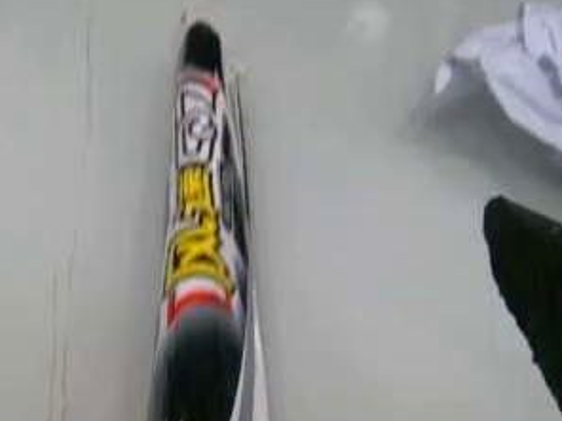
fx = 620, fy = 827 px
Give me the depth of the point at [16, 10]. Approximately 28.7 cm.
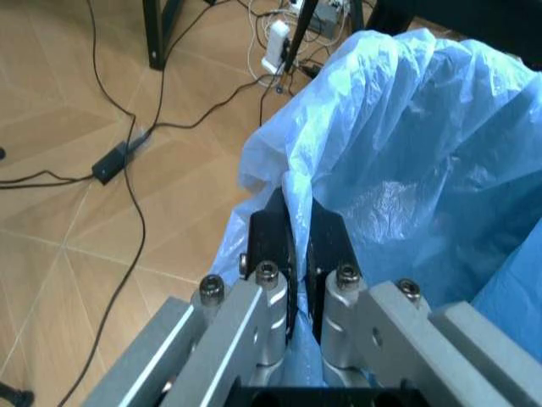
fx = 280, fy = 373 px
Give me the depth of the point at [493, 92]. Approximately 14.7 cm.
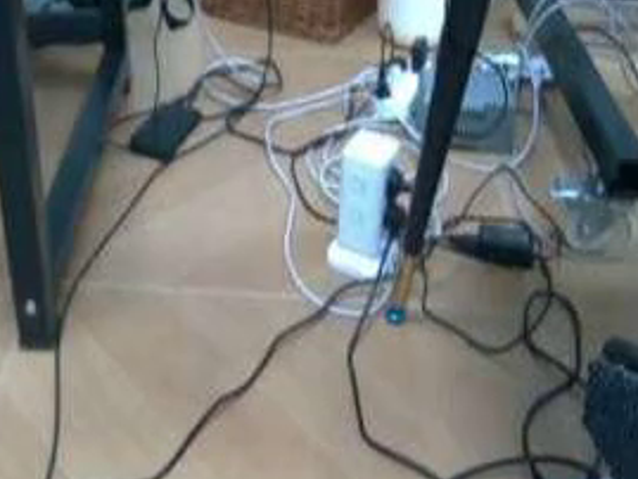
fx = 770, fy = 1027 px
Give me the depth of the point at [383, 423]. Approximately 104.2 cm.
